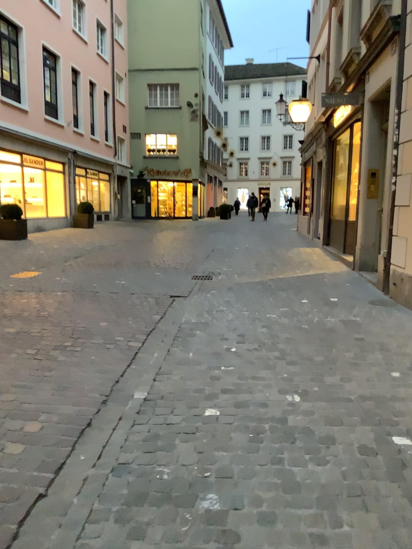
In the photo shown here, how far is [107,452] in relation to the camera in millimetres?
2268

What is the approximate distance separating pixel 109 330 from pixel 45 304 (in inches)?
42.5

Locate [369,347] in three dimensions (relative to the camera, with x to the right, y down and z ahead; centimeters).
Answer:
(136, 65, 375)

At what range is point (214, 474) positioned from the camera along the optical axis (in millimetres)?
2078

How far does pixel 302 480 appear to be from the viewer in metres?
2.03

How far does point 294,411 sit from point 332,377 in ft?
2.01

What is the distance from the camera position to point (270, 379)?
3.15 m

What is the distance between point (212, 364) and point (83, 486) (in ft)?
5.17

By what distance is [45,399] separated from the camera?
9.17 ft

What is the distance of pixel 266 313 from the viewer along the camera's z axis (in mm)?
4840

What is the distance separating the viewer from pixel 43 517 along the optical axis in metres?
1.82

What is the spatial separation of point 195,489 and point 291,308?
3.22 meters

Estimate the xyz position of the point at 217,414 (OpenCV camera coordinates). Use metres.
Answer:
(0.07, 0.86, 2.66)

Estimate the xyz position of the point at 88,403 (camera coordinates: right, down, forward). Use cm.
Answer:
(-72, 83, 278)

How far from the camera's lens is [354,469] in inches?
82.8

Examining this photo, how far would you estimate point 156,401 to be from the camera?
2.84 meters

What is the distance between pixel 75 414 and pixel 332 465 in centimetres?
145
